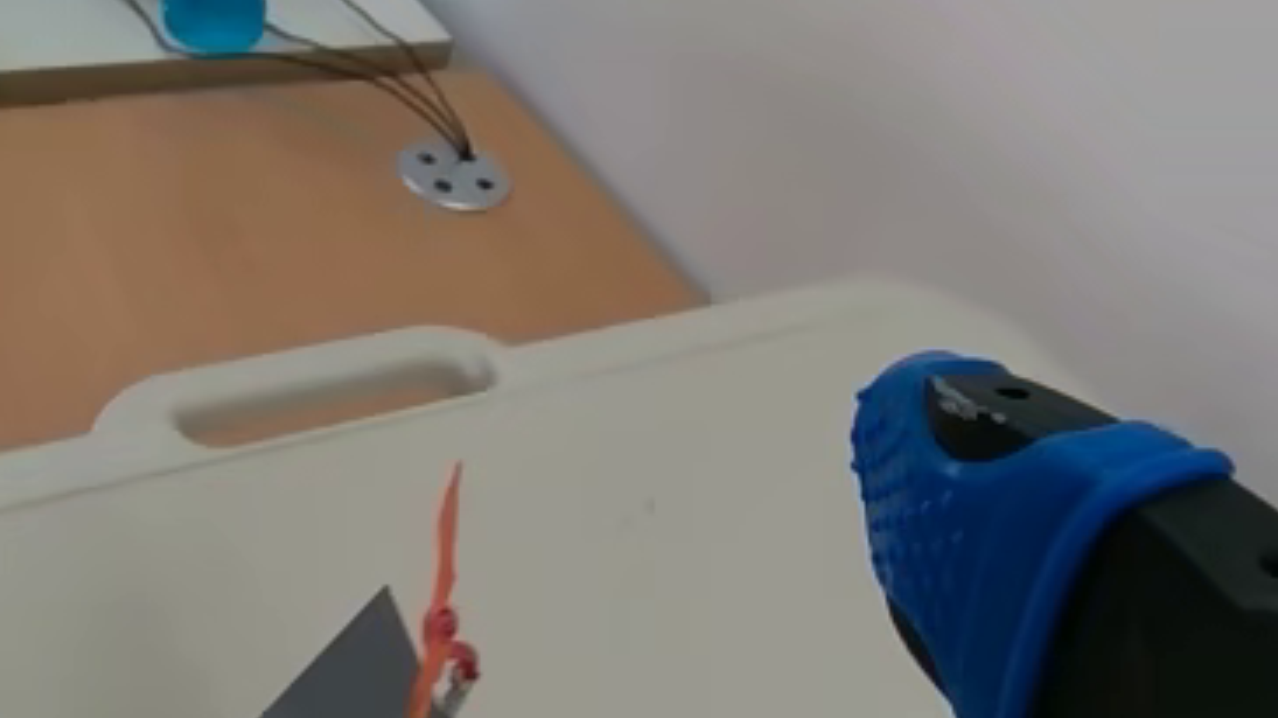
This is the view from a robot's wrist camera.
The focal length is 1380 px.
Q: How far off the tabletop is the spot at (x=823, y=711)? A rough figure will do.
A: about 0 mm
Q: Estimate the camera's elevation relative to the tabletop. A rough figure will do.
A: about 277 mm
